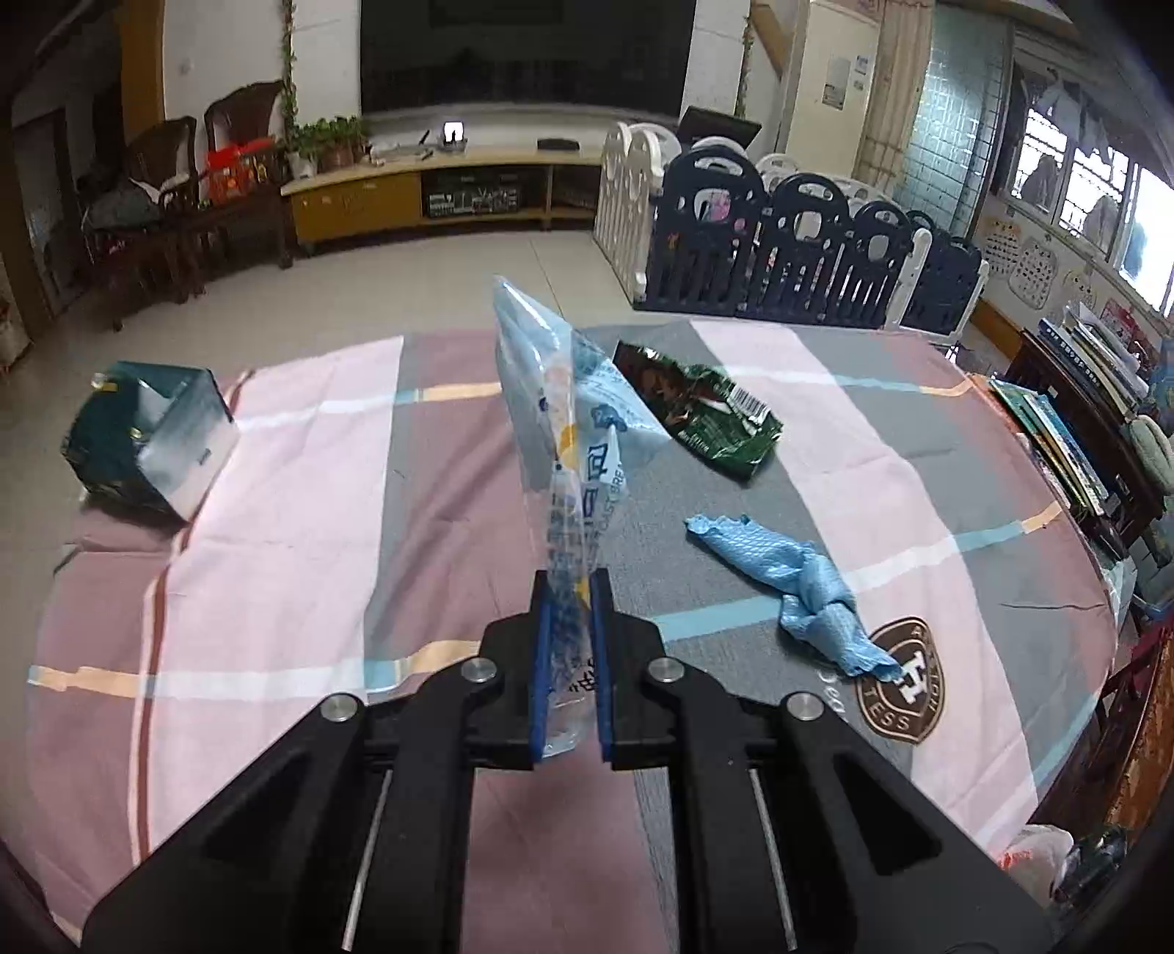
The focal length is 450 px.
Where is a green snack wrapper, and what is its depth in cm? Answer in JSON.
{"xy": [704, 408], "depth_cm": 29.5}
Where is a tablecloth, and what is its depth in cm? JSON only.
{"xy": [293, 514], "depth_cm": 23.7}
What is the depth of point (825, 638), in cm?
18.8
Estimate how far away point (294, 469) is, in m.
0.26
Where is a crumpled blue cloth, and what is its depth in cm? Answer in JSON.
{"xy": [799, 587], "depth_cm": 21.0}
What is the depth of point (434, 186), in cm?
166.2
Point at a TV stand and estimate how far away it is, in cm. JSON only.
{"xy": [439, 191], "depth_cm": 168.5}
